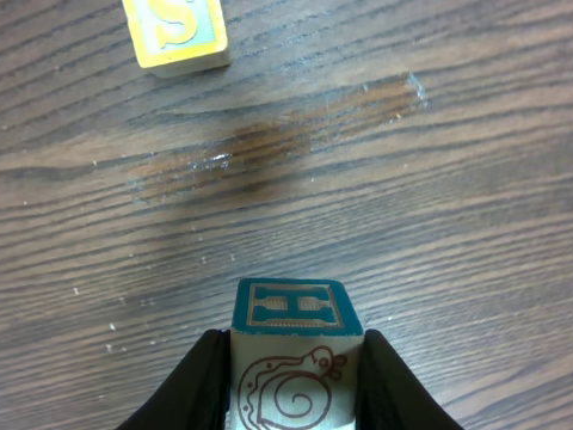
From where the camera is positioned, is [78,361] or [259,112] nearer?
[259,112]

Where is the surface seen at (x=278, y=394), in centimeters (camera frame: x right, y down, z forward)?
(-0.2, 3.9, 8.4)

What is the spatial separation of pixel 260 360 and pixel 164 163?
105mm

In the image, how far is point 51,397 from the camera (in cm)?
18.3

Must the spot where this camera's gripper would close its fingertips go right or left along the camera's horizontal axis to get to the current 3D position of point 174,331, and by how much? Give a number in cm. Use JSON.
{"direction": "left", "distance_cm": 5.0}

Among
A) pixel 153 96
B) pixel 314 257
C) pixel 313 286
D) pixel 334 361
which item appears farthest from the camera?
pixel 314 257

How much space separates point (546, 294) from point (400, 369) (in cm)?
15.6

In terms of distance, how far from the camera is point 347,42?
0.509 feet

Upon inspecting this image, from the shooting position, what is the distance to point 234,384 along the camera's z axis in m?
0.083

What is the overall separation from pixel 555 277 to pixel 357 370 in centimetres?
15.2

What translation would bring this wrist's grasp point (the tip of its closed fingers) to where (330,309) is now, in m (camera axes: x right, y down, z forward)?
(0.013, -0.011, 0.001)

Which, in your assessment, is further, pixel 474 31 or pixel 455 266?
pixel 455 266

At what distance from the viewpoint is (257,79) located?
0.156m

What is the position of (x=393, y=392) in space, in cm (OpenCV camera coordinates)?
(1.8, 3.0, 6.5)

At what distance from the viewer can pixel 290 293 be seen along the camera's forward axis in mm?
104

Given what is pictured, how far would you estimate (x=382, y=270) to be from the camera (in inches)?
7.05

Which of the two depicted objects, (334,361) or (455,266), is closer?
(334,361)

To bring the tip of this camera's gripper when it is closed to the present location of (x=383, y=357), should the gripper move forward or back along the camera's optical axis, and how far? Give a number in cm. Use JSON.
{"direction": "back", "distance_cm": 1.8}

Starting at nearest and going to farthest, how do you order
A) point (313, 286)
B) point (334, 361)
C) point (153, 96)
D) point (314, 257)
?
point (334, 361) < point (313, 286) < point (153, 96) < point (314, 257)

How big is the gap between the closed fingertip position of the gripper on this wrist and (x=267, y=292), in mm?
16

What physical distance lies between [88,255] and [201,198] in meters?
0.056

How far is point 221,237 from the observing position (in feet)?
0.559

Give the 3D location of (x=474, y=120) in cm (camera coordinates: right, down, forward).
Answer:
(8.0, -4.1, 16.6)

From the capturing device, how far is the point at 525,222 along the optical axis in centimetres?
17.8

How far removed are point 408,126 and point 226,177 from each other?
0.080 meters

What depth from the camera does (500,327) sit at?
7.49 inches

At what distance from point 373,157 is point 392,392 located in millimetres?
117
